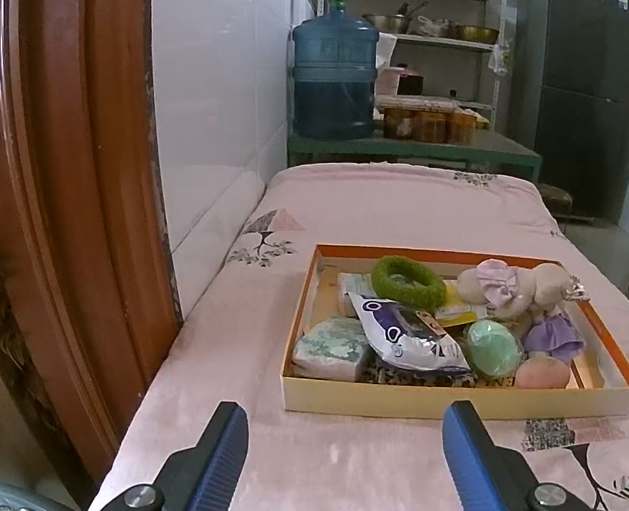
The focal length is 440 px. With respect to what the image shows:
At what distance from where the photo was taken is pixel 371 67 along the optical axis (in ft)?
4.12

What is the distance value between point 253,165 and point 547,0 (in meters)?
1.99

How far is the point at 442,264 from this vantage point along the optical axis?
1.605 feet

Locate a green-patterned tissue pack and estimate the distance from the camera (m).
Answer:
(330, 346), 0.328 m

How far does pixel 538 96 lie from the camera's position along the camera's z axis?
6.479ft

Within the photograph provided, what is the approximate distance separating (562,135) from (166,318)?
92.08 inches

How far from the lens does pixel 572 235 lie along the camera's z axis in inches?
81.60

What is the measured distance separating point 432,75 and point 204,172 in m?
2.25

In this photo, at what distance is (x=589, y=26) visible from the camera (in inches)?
68.76

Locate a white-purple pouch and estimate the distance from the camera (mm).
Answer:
[403, 334], 308 mm

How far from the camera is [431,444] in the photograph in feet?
0.92

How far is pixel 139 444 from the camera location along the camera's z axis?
0.922 feet

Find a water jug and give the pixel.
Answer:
(333, 75)

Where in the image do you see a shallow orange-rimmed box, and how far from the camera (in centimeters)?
(401, 397), 29.4 centimeters

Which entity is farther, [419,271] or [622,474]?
[419,271]

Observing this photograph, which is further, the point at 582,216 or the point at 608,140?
the point at 582,216

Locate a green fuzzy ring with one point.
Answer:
(408, 281)

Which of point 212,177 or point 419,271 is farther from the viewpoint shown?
point 212,177

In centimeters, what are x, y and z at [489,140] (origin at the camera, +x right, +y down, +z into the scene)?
(61.4, -42.1, 142.7)

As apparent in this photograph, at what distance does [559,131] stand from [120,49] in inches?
92.67

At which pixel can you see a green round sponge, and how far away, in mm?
(493, 346), 324 mm

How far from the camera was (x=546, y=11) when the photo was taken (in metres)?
1.78

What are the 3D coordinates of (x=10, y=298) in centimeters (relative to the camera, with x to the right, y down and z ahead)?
(-28.4, 3.1, 33.1)
